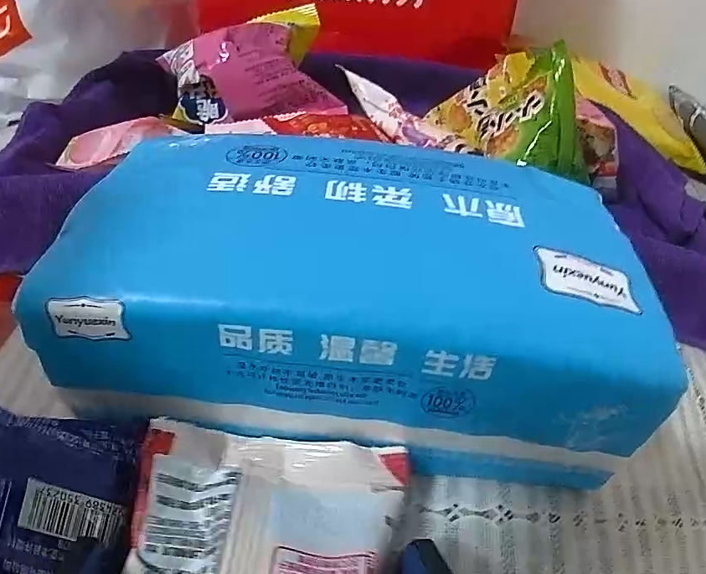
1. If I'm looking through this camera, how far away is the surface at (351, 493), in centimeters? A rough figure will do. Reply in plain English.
The estimated depth of the surface at (351, 493) from the camera is 11 cm.
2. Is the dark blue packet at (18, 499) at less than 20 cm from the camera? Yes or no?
Yes.
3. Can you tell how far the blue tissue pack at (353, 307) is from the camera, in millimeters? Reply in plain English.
From the lens, the blue tissue pack at (353, 307) is about 99 mm away.
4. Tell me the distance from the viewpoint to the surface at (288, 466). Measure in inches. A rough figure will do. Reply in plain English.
From the lens, the surface at (288, 466) is about 5 in away.
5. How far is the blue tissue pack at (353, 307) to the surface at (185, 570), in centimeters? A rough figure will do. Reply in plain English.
The distance separating the blue tissue pack at (353, 307) and the surface at (185, 570) is roughly 6 cm.
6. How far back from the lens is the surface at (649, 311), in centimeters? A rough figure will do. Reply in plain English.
Relative to the camera, the surface at (649, 311) sits at a depth of 11 cm.
